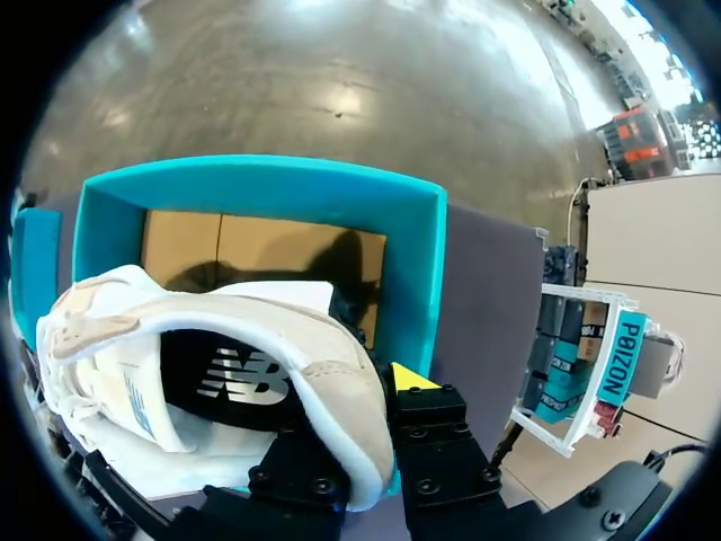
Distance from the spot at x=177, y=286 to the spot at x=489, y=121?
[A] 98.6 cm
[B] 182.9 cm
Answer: [B] 182.9 cm
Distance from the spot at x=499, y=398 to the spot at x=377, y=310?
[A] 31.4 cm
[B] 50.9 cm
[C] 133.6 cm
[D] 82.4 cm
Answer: [A] 31.4 cm
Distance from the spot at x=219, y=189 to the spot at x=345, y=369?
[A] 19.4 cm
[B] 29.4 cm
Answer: [A] 19.4 cm
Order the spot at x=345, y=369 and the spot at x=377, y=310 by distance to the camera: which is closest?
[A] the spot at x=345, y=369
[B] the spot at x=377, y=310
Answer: [A] the spot at x=345, y=369
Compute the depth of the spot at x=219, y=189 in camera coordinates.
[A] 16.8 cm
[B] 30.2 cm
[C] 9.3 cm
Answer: [A] 16.8 cm
